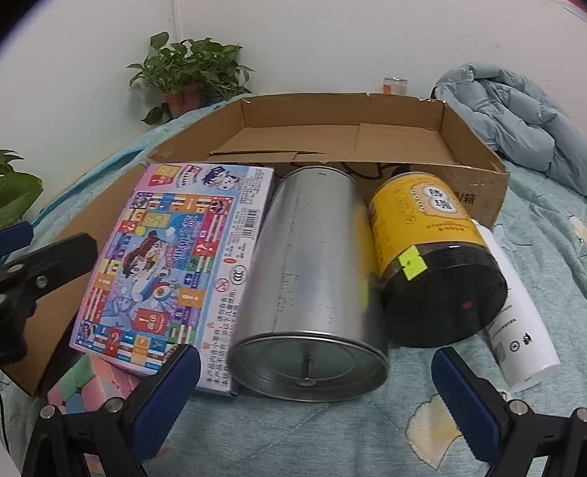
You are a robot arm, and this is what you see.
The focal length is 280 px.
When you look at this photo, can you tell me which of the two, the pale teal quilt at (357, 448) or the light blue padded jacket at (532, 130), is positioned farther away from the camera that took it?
The light blue padded jacket
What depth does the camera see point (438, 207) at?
About 0.160 m
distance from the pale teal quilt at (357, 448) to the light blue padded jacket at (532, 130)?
About 0.605 m
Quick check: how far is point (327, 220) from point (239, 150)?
About 0.363 m
